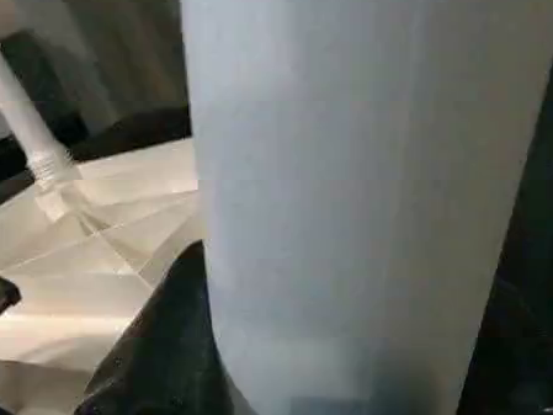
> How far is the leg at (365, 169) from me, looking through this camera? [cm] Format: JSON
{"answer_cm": 4.8}
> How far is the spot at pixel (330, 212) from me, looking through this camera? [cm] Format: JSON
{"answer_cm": 5.1}
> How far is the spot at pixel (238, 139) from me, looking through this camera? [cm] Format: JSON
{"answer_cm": 5.1}
